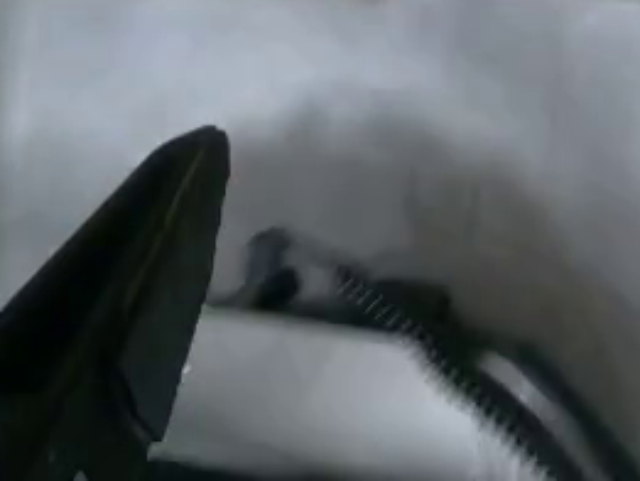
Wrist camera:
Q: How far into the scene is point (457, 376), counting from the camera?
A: Roughly 18.7 in from the viewpoint.
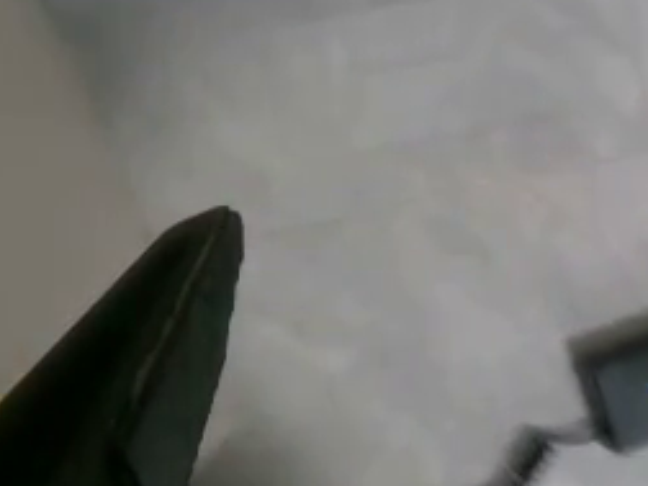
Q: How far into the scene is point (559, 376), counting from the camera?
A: Roughly 30.2 in from the viewpoint.
